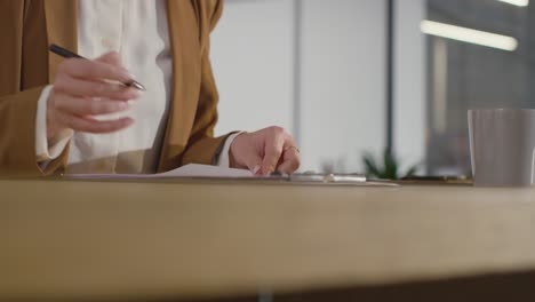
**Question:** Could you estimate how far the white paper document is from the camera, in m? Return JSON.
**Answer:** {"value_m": 1.43}

